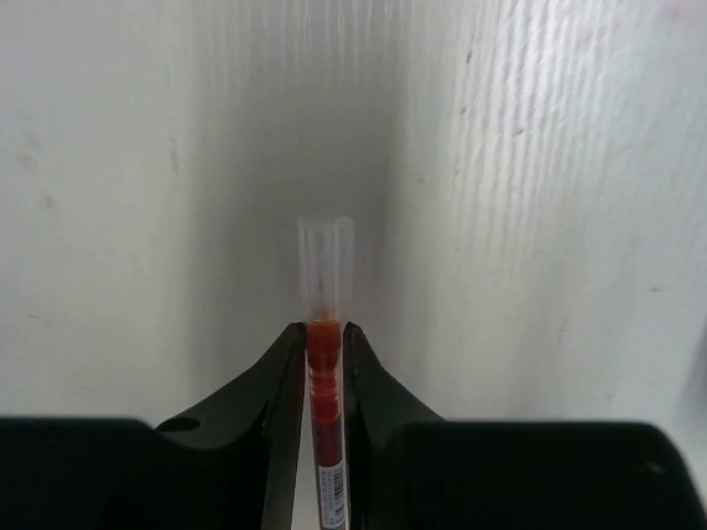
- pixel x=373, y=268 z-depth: 16.1 centimeters.
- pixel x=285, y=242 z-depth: 16.3 centimeters.
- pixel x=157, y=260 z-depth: 17.2 centimeters.
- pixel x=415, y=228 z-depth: 15.5 centimeters.
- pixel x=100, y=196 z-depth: 16.7 centimeters.
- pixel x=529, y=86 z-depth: 13.7 centimeters.
